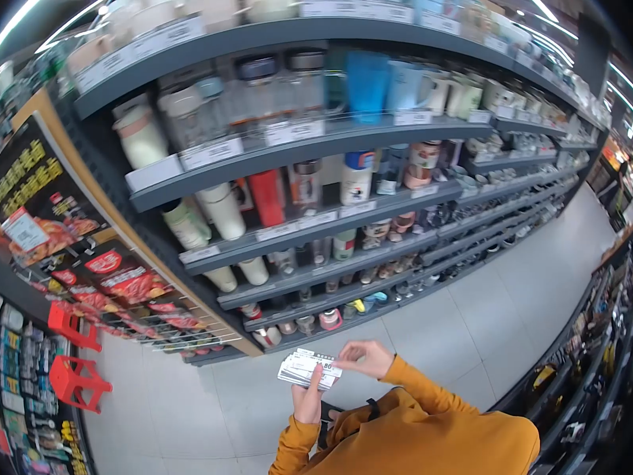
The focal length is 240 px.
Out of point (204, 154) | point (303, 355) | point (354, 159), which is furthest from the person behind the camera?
point (354, 159)

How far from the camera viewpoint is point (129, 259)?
376 millimetres

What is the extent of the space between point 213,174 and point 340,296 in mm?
894

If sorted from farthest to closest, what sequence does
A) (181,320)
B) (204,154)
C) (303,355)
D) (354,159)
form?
(181,320) → (354,159) → (303,355) → (204,154)

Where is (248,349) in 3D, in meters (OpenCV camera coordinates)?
(-0.392, 0.659, 1.278)

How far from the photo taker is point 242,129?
42.9 centimetres

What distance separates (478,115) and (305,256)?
2.470 ft

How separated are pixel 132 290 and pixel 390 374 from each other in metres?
0.562

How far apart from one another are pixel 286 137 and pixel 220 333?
854mm

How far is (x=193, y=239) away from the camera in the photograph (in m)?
0.529

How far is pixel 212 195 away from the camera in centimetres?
48.8

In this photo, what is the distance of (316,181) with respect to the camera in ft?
1.955

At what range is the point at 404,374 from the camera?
14.50 inches

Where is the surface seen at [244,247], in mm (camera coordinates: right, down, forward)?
(-178, 25, 585)

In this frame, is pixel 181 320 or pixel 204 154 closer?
pixel 204 154

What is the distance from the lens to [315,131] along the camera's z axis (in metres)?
0.396

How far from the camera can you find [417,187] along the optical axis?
65.8 centimetres

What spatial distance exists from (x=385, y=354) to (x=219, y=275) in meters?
0.553

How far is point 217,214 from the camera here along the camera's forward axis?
538 mm

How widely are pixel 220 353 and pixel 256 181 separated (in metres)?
1.272

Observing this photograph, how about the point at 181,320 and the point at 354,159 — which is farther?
the point at 181,320

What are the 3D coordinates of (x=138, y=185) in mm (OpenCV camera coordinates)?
(-306, -92, 330)

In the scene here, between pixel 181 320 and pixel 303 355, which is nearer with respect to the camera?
pixel 303 355
